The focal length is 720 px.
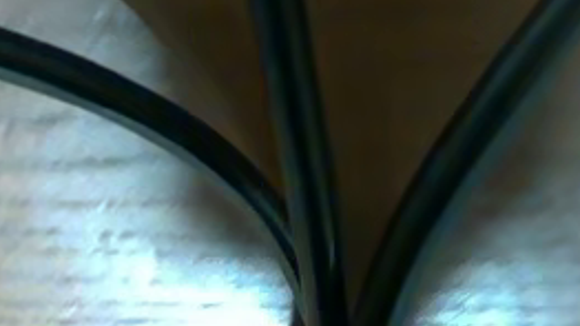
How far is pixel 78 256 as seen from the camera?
94 mm

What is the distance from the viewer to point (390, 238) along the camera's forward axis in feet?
0.267

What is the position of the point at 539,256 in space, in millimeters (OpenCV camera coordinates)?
(30, 11, 85)

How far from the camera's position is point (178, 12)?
0.076 meters

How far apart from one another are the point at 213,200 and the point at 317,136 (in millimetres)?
17

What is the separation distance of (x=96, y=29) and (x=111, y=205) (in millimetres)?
22

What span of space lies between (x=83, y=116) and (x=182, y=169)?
1.3 centimetres

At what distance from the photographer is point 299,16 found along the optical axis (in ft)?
0.239

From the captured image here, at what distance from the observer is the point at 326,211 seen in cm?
8.0

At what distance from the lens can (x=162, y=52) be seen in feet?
0.258

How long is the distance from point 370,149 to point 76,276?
1.71 inches

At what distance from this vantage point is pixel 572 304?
88mm

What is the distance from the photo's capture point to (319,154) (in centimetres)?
7.8

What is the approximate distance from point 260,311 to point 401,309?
0.068 feet

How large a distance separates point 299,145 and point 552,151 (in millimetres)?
28

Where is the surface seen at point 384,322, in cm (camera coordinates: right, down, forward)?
(1.1, 1.8, 8.3)

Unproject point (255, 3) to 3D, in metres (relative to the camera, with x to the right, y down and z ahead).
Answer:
(-0.003, -0.016, 0.072)

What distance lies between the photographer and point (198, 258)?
92 mm
